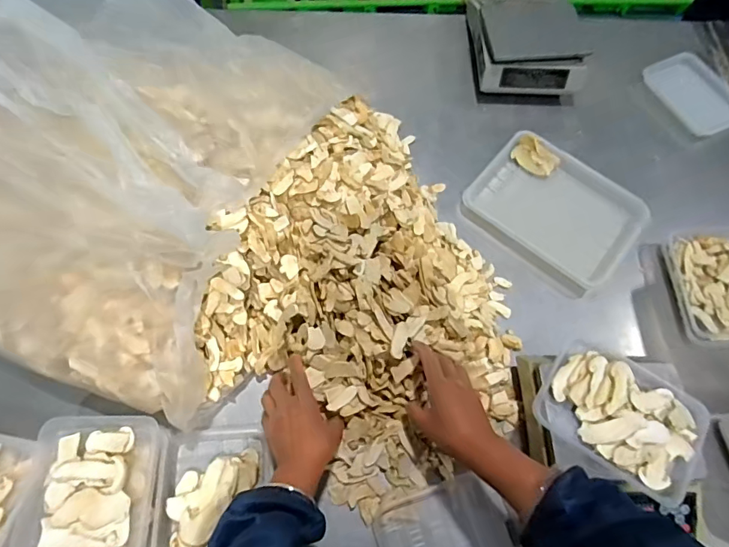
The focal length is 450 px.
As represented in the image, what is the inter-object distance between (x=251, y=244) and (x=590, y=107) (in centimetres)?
72.2

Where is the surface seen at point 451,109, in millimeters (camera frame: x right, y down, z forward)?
(168, -317, 876)

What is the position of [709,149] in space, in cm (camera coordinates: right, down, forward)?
(63.5, -22.9, 84.8)

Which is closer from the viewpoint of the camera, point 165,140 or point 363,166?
point 165,140

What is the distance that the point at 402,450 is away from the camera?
0.617 metres

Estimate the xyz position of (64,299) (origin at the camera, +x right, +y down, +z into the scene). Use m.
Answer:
(-0.366, 0.031, 0.549)

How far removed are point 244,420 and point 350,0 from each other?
6.333ft

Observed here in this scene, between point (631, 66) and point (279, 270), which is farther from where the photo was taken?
point (631, 66)

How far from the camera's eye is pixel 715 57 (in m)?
0.955

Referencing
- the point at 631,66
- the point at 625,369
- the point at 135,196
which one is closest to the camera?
the point at 135,196

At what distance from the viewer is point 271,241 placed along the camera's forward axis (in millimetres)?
604

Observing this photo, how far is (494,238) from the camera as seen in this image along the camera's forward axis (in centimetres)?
76.5

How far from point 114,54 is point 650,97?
37.77 inches

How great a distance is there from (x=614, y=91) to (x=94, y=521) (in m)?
1.084

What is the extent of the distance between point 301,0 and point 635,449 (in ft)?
6.887

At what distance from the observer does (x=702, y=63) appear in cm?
93.8

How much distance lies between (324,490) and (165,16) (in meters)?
0.756

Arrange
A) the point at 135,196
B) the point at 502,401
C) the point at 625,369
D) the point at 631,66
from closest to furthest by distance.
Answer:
the point at 135,196 → the point at 625,369 → the point at 502,401 → the point at 631,66

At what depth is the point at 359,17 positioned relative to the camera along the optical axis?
3.171 ft

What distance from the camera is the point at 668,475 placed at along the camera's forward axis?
533 mm

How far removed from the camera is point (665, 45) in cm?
92.7

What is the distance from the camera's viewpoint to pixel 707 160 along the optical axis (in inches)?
33.36

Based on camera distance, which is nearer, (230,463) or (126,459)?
(126,459)
